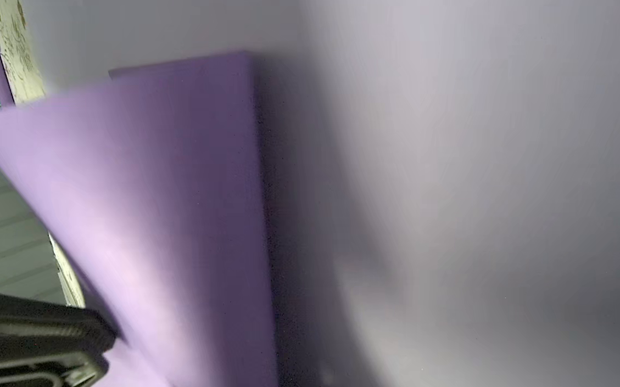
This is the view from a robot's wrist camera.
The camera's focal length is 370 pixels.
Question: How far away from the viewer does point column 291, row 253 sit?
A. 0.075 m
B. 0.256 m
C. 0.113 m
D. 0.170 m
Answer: A

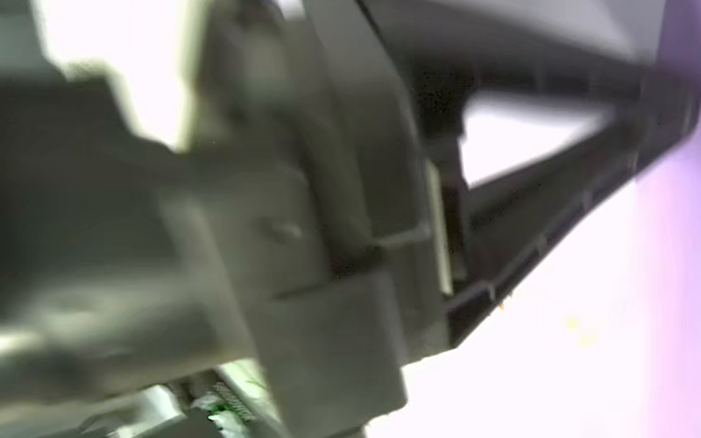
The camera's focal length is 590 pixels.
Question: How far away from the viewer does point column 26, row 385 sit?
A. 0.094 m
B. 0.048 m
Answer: A

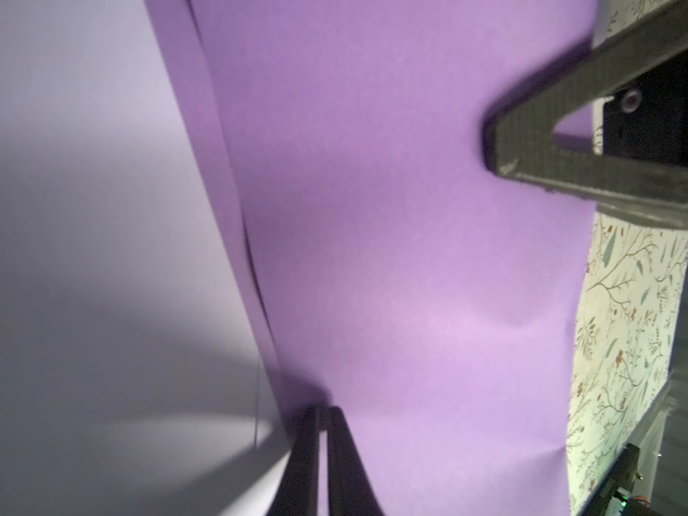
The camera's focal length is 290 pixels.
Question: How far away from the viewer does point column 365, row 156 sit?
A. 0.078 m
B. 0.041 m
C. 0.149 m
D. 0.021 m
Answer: A

